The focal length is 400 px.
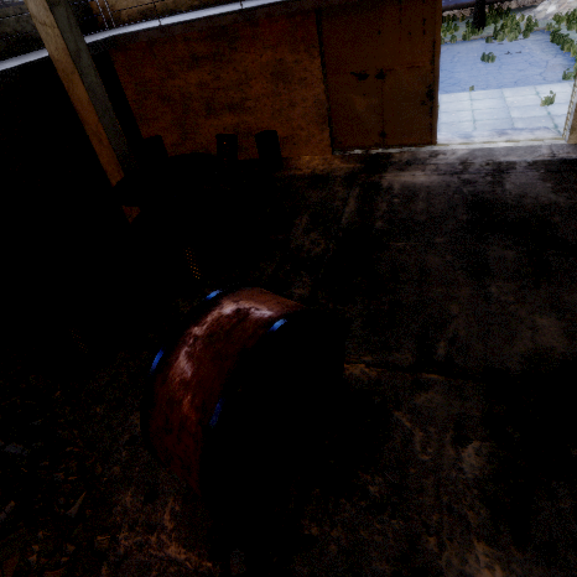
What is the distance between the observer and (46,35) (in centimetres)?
622

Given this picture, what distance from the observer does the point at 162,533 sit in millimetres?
4406

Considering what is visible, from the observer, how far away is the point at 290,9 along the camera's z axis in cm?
671

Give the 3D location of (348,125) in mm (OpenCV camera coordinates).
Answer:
(1641, -4502, 10526)

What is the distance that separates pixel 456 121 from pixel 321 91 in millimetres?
5017

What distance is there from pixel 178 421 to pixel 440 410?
308 centimetres

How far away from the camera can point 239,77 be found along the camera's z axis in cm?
1016

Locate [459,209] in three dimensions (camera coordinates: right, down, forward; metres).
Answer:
(3.40, -1.59, 7.84)

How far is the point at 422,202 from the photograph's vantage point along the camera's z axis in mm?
8274

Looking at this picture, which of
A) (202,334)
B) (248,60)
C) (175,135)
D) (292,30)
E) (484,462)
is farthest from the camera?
(175,135)

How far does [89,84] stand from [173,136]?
5395 mm

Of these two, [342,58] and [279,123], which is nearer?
[342,58]

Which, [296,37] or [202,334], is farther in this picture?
[296,37]

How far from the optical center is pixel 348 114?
1032cm

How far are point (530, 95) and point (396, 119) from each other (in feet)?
20.0

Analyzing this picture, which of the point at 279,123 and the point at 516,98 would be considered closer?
the point at 279,123

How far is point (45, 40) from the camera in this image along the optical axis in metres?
6.29

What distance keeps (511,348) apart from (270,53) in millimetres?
8629

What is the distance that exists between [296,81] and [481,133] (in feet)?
17.9

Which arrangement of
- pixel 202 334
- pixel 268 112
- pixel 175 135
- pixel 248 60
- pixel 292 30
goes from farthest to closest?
pixel 175 135 → pixel 268 112 → pixel 248 60 → pixel 292 30 → pixel 202 334

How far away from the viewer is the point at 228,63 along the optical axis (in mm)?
9998

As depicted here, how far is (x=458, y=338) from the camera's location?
18.3ft

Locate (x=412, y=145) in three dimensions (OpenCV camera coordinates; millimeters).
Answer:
(3336, -3878, 10401)
